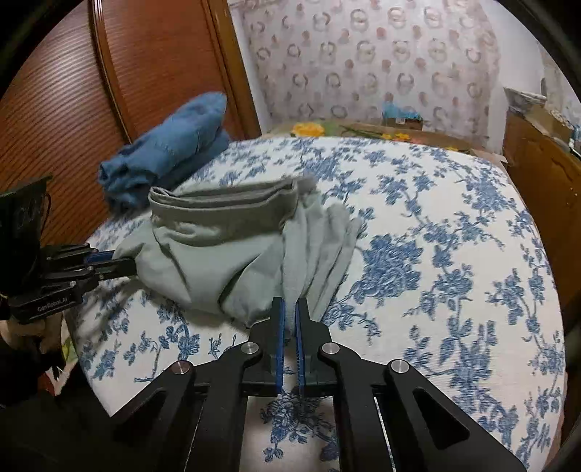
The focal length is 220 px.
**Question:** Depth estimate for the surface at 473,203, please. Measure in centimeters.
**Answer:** 19.7 centimeters

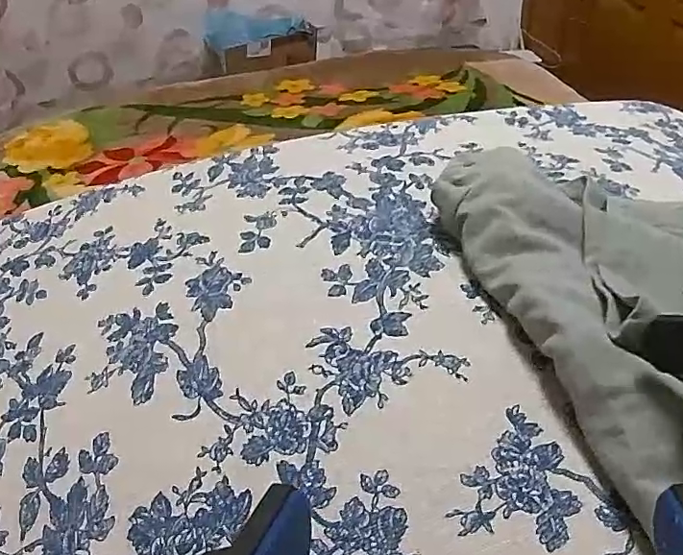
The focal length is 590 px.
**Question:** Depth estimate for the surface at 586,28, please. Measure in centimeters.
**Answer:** 168.1 centimeters

